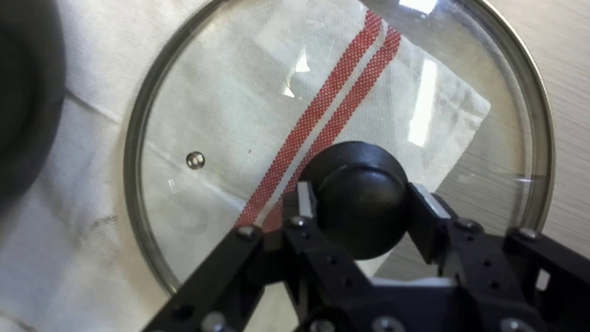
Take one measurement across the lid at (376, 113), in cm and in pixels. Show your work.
Real span ≈ 24.4 cm
Endpoints: (124, 157), (542, 85)
Span in pixels = √((542 − 124)² + (157 − 85)²) = 424 px
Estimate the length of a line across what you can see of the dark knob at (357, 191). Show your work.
Real span ≈ 5.7 cm
Endpoints: (338, 144), (384, 253)
Span in pixels = √((384 − 338)² + (253 − 144)²) = 118 px
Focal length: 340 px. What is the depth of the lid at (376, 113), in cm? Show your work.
Distance from the camera = focal length × real span / span in pixels = 340 × 24.4 / 424 = 19.6 cm
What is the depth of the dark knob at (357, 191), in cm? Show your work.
Distance from the camera = focal length × real span / span in pixels = 340 × 5.7 / 118 = 16.4 cm
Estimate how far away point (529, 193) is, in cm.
21.0
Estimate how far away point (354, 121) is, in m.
0.20
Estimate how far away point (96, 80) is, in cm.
19.3
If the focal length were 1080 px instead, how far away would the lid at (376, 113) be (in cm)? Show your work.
Distance from the camera = focal length × real span / span in pixels = 1080 × 24.4 / 424 = 62.2 cm
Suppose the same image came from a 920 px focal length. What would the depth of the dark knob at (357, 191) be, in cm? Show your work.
Distance from the camera = focal length × real span / span in pixels = 920 × 5.7 / 118 = 44.4 cm
